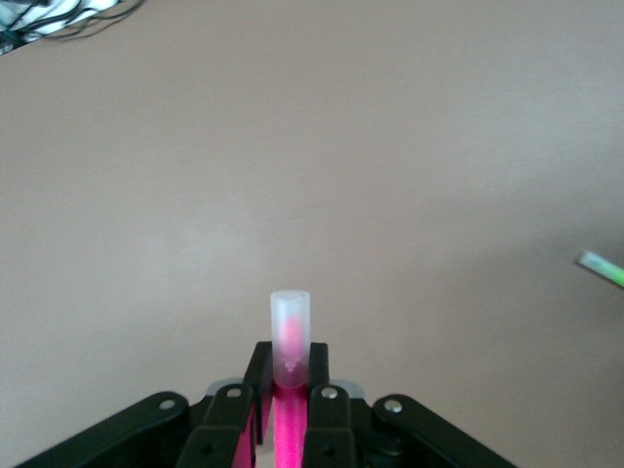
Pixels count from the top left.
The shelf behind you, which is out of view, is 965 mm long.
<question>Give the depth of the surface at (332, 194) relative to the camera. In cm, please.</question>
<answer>44.6</answer>
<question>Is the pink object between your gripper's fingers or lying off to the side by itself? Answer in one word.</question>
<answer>Between</answer>
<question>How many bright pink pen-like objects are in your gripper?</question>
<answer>There is one bright pink pen-like object in the gripper.</answer>
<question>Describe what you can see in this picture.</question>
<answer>A black gripper holds a bright pink pen-like object with a translucent whitish cap above a plain greyish-beige surface, with part of a green object at the right edge and some dark cables in the top left corner.</answer>
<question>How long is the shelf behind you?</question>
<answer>The shelf behind you is 965 mm long.</answer>
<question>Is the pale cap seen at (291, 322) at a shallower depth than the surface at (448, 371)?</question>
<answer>yes</answer>
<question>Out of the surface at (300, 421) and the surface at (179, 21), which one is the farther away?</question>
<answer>surface at (179, 21)</answer>
